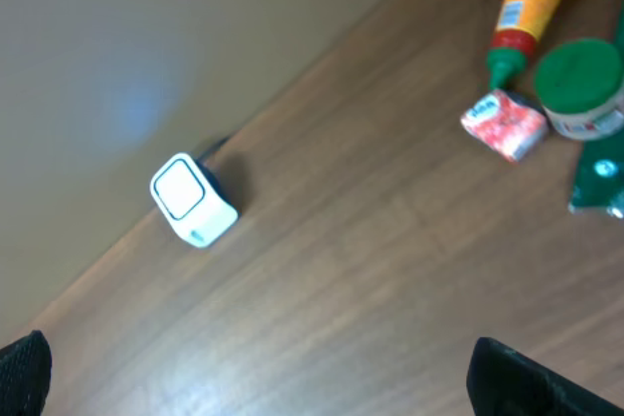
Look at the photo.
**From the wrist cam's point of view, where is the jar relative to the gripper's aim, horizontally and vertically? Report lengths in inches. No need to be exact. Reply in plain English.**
Shift it 11 inches right and 0 inches up.

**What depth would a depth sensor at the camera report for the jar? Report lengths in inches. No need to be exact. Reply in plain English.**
Its depth is about 15 inches.

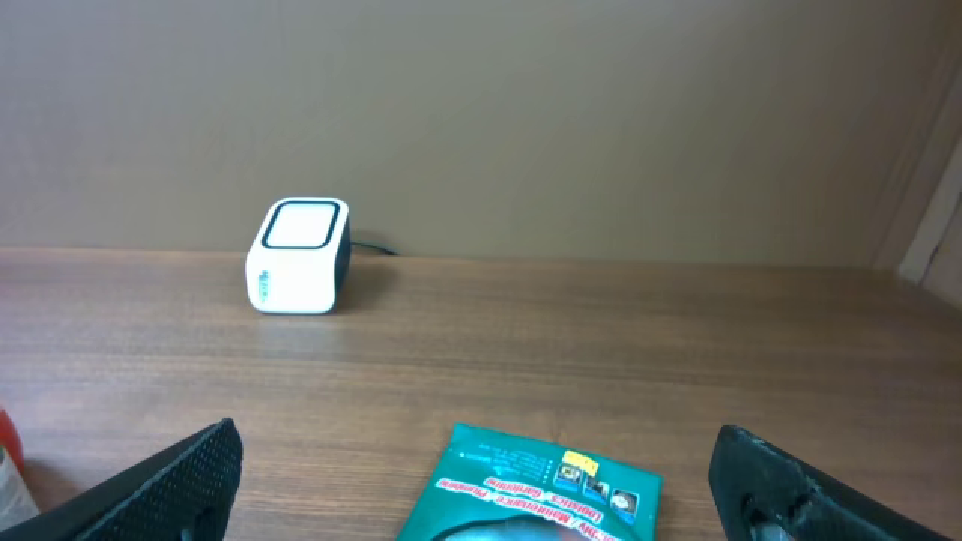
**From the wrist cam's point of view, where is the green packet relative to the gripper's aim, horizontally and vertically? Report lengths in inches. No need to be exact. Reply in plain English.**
Shift it 1 inch right and 6 inches down.

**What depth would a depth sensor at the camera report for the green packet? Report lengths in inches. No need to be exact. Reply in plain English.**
Its depth is about 11 inches.

